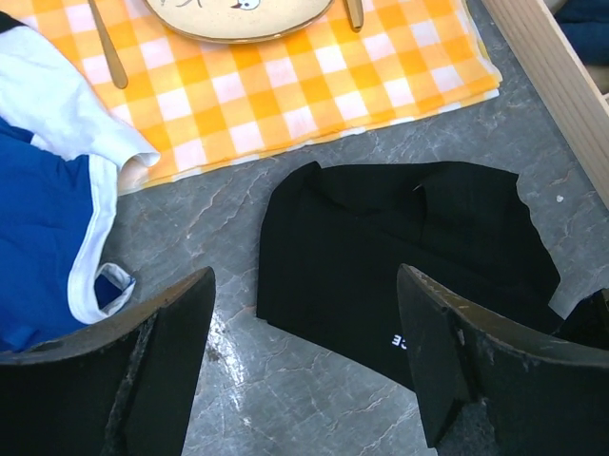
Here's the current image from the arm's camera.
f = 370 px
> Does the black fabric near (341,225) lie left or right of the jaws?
Right
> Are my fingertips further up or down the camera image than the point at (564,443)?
Up
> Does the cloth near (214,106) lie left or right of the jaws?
Left
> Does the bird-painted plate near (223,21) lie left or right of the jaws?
Left
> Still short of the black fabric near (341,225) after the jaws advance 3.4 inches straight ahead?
Yes
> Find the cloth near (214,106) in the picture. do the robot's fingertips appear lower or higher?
Lower
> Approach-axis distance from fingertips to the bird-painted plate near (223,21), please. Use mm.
Around 278 millimetres
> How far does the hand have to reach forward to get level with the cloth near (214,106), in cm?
Around 21 centimetres
